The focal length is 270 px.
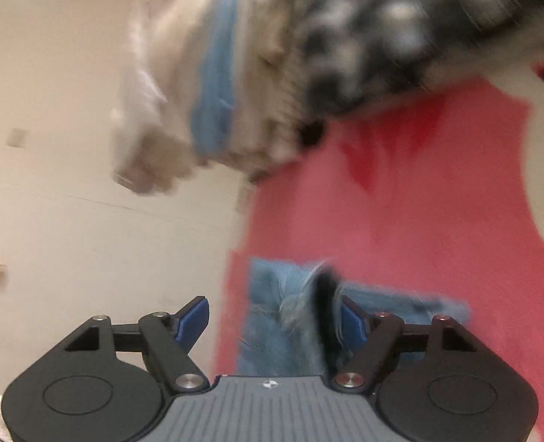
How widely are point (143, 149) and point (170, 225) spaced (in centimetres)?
90.8

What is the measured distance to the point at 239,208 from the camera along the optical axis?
1257mm

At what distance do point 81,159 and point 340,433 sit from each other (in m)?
1.255

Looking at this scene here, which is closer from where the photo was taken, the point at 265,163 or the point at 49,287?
the point at 265,163

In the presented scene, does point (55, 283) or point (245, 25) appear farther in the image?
point (55, 283)

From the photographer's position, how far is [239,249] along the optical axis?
46.6 centimetres

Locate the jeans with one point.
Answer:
[284, 315]

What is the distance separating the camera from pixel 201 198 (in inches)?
46.61

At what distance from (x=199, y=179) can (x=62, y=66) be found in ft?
3.032

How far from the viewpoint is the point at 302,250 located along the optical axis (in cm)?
28.4

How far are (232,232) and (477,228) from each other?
116.9 centimetres

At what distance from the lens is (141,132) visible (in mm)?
235

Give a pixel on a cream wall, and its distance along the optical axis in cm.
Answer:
[70,167], 91.9 cm

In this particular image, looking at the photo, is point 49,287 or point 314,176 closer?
point 314,176

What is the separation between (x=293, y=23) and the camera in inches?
10.81

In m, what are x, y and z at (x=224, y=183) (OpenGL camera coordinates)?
(-0.212, 0.172, -1.224)

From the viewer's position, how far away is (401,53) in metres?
0.135

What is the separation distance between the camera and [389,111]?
0.204 m

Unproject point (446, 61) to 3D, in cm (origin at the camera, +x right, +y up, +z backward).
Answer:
(10.7, 10.0, -12.4)
